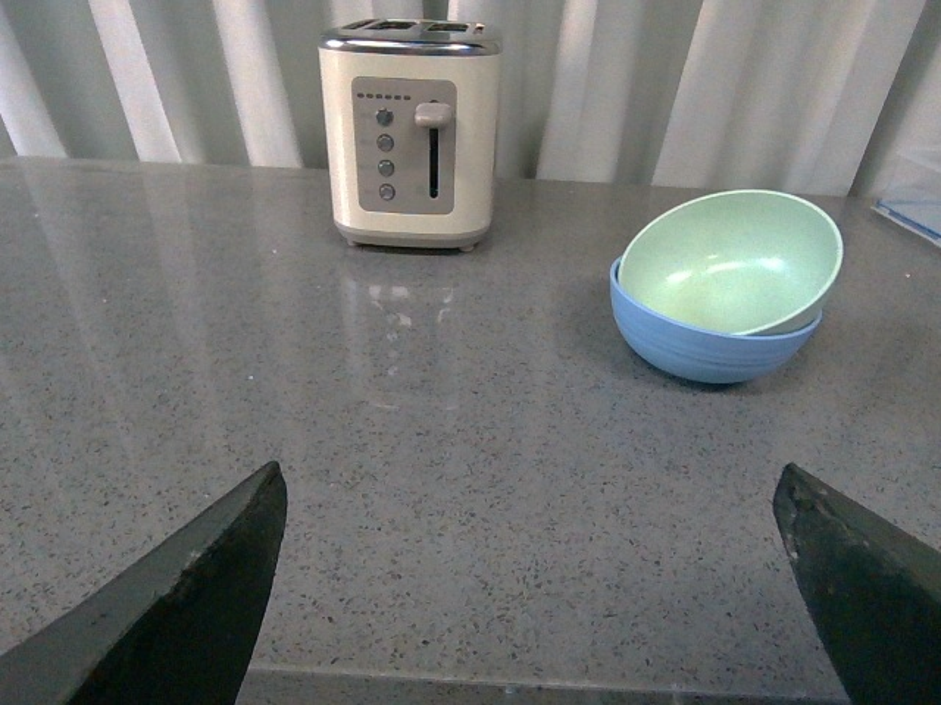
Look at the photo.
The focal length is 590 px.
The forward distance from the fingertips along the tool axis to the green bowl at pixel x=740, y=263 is 0.329 m.
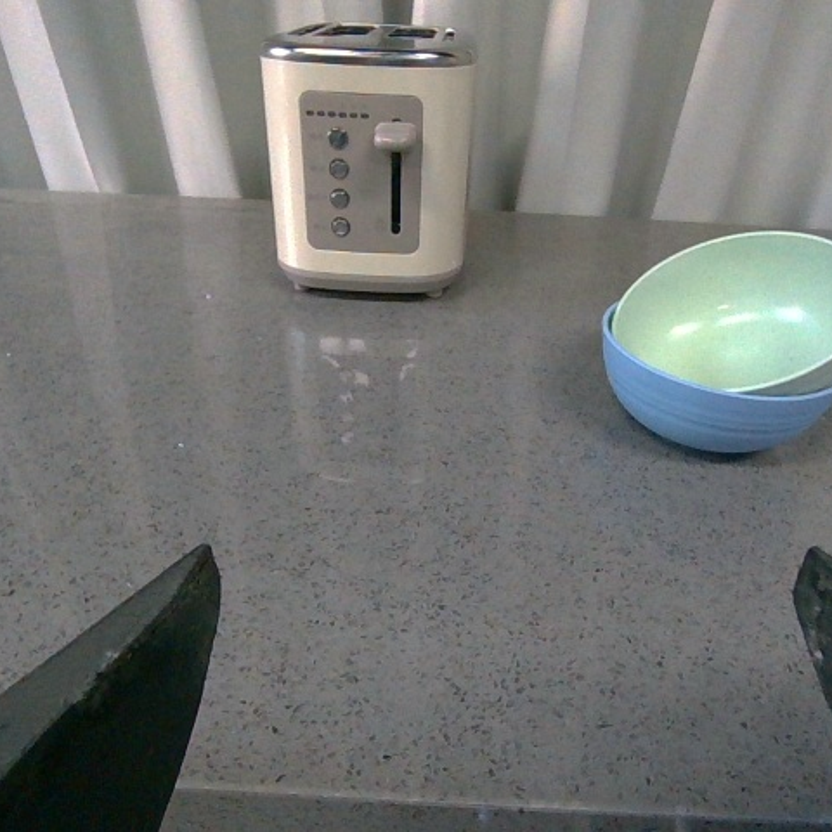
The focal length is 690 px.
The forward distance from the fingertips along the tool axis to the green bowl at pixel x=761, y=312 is 0.327 m.
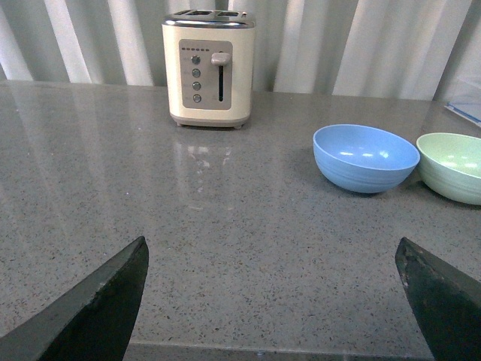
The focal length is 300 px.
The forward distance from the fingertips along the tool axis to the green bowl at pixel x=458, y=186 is 0.228 m.
